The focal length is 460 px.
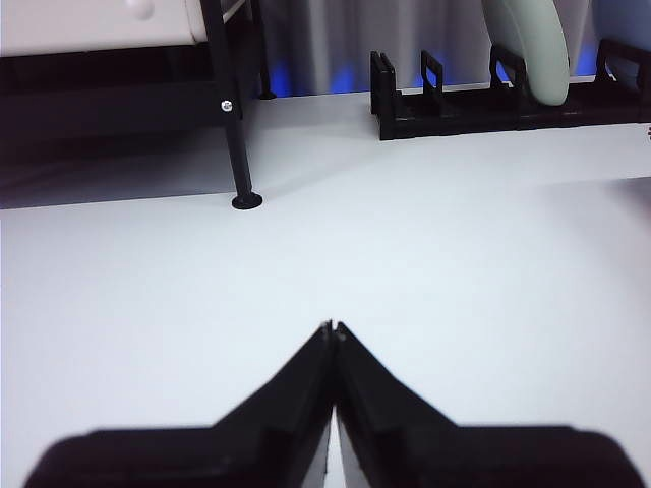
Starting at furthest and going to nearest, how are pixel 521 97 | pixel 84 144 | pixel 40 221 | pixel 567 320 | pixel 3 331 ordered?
pixel 84 144 → pixel 521 97 → pixel 40 221 → pixel 3 331 → pixel 567 320

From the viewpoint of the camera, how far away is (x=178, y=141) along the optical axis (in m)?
0.59

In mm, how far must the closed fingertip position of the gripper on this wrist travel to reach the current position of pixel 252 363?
151

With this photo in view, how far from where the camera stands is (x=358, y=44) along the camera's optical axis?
27.88 inches

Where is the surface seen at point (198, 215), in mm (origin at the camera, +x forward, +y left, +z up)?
(426, 124, 28)

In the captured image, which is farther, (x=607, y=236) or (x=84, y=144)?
(x=84, y=144)

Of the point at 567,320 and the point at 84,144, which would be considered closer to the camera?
the point at 567,320

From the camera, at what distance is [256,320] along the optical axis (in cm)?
30.0

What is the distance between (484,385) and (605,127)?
0.43 metres

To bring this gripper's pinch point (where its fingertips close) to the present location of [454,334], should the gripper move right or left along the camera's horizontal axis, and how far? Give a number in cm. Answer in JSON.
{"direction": "right", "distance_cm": 7.3}

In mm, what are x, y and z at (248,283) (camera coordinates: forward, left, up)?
(334, 61, -28)

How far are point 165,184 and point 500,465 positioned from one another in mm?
482

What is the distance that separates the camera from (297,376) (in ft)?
0.32

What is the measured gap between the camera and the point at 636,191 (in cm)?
40.9

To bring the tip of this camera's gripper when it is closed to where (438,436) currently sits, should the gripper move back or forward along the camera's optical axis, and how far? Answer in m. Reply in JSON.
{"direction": "back", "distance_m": 0.077}

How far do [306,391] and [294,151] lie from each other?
1.553 ft

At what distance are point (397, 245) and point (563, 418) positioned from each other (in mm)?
171

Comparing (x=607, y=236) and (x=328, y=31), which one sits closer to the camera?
(x=607, y=236)

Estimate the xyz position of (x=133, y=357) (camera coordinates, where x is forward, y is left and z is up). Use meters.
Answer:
(0.280, 0.120, -0.068)

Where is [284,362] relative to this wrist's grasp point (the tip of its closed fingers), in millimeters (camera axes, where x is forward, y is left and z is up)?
(136, 28, -42)

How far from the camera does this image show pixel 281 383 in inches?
3.66

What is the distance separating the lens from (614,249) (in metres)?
0.34

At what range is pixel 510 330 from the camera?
0.28 metres

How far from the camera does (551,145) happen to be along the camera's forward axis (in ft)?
1.67

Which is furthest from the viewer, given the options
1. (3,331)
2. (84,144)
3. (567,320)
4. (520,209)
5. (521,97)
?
(84,144)

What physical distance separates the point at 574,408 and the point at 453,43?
2.030 feet

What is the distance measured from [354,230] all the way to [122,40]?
0.758ft
